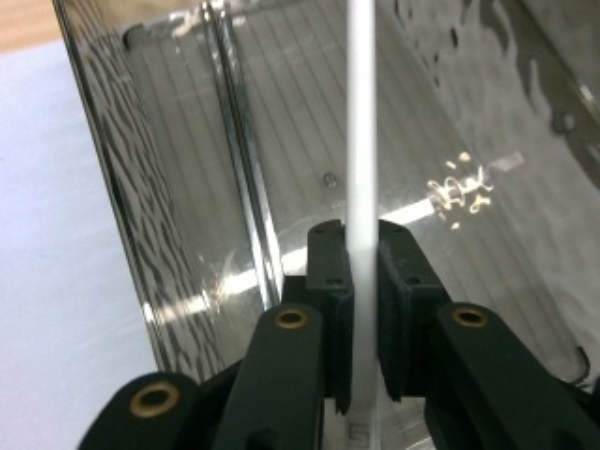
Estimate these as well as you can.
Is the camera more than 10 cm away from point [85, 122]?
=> Yes.
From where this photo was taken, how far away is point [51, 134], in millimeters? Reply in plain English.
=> Along the camera's viewing axis, point [51, 134] is 212 mm out.
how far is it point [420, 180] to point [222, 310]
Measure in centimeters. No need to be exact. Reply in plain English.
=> From point [420, 180] to point [222, 310] it is 11 cm.
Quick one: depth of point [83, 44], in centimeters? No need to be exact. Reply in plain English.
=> The camera is separated from point [83, 44] by 15 cm.
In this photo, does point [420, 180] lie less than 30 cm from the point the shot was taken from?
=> Yes.
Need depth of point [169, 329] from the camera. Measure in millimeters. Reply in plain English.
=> From the lens, point [169, 329] is about 110 mm away.
